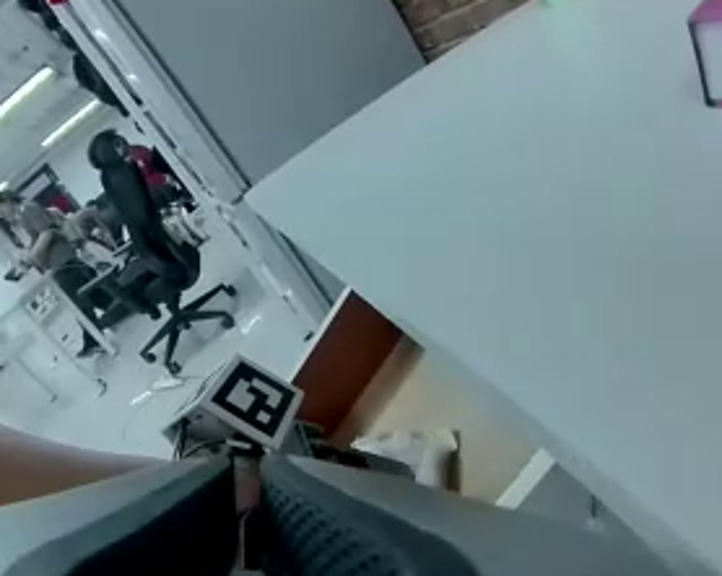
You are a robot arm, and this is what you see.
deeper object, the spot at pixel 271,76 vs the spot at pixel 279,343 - the spot at pixel 279,343
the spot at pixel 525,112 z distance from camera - 219 mm
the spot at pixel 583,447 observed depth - 81 mm
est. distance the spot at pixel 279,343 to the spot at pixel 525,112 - 1568 mm
